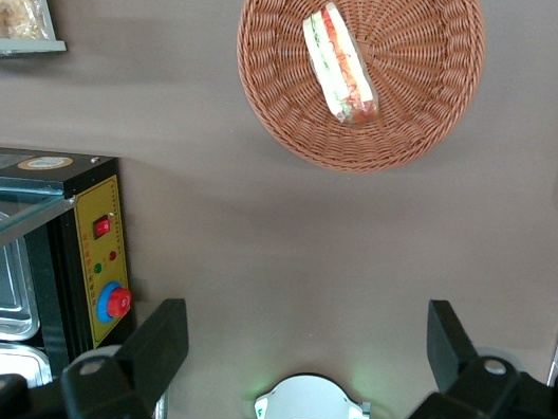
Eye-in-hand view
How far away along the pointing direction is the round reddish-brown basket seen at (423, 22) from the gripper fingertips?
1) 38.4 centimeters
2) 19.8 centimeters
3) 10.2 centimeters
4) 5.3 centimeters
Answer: 1) 38.4 centimeters
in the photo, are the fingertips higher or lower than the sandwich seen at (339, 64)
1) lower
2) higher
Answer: 1) lower
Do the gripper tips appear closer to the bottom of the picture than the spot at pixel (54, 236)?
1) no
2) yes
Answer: 2) yes
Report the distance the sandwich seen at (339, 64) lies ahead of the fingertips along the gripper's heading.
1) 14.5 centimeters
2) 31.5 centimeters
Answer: 2) 31.5 centimeters
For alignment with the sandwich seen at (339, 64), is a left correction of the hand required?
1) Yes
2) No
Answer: 2) No
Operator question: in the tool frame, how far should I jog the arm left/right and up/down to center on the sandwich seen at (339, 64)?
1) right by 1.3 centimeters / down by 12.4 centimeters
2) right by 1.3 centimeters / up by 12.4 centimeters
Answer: 2) right by 1.3 centimeters / up by 12.4 centimeters
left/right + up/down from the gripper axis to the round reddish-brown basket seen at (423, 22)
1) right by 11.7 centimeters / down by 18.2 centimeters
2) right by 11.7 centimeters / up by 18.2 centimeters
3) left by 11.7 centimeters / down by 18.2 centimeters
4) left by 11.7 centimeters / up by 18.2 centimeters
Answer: 2) right by 11.7 centimeters / up by 18.2 centimeters
